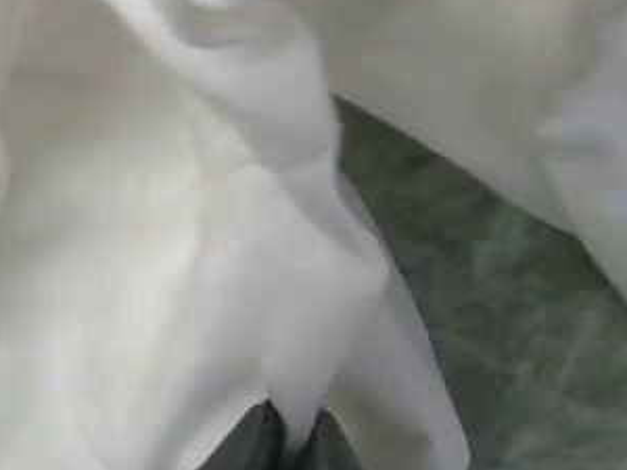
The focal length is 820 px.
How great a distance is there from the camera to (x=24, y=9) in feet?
0.470

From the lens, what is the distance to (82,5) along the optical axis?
0.146 metres

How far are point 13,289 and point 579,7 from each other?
0.117 meters

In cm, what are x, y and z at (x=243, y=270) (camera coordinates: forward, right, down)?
(14.6, -1.2, 0.7)

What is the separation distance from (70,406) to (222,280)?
4.5 centimetres

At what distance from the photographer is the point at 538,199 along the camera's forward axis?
15.8cm

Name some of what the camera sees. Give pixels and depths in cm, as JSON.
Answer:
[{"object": "white cloth", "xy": [182, 306], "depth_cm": 15.5}]

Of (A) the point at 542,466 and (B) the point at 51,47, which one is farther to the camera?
(A) the point at 542,466

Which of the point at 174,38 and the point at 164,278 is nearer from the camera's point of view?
the point at 174,38

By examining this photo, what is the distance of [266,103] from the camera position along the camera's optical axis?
12.8 cm

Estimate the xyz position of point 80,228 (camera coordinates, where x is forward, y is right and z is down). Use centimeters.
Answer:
(15.9, -4.5, -0.1)

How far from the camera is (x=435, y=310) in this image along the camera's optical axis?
174 mm

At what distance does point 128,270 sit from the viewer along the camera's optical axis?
0.523 ft

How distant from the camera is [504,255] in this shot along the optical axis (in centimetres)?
17.3

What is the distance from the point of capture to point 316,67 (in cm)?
13.0

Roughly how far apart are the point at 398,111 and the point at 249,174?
0.031 m

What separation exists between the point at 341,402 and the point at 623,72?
0.078m

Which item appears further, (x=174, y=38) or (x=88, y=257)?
(x=88, y=257)
